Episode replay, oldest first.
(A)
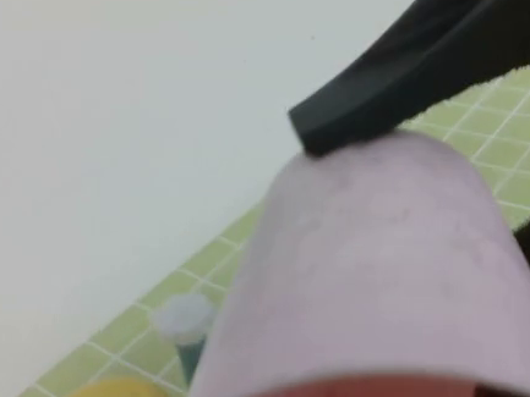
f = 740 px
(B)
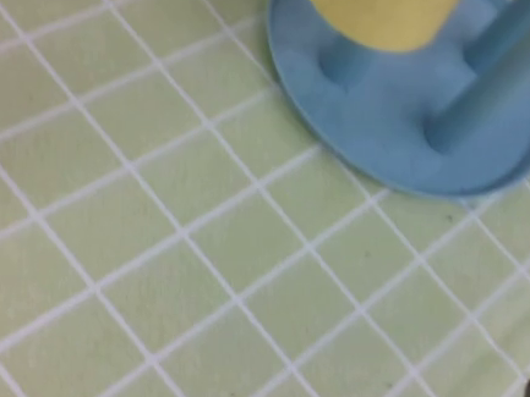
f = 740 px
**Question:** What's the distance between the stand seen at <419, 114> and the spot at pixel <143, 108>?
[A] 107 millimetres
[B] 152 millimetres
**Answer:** [B]

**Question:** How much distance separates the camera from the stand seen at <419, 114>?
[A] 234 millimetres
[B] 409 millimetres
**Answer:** [B]

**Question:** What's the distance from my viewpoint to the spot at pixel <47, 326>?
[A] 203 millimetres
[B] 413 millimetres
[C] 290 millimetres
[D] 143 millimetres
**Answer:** [C]

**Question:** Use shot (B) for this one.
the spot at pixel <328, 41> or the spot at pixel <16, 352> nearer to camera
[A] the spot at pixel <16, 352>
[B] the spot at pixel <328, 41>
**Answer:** [A]

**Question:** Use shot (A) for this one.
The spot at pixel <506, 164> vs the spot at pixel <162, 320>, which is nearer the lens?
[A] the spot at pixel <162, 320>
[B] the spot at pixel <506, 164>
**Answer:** [A]

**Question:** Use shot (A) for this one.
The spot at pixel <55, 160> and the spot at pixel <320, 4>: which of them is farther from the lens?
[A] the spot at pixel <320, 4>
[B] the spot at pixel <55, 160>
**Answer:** [A]

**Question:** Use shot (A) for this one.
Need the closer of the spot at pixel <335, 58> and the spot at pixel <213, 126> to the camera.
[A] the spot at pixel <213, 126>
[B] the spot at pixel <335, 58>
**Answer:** [A]

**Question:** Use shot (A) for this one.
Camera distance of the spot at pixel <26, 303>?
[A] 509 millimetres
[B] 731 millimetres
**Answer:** [A]

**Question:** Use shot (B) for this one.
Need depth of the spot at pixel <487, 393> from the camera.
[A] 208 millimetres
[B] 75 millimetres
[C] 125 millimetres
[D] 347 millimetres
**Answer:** [D]

